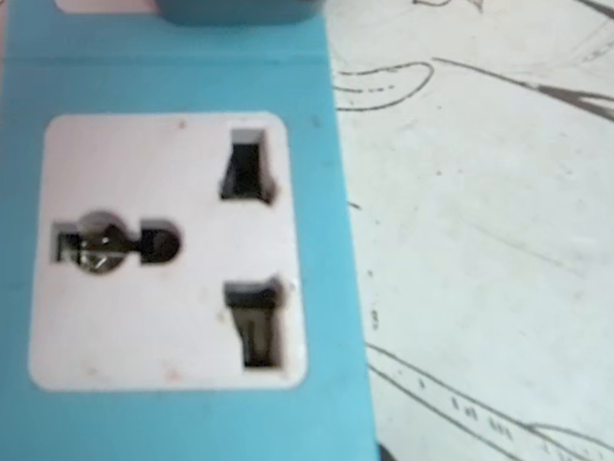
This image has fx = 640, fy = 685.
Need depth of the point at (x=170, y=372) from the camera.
7.7 centimetres
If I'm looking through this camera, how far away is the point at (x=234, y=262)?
8.1 centimetres
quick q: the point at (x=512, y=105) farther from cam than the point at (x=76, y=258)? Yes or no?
Yes
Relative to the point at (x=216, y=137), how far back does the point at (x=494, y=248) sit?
3.7 centimetres
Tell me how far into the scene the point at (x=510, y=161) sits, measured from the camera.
12.6 centimetres
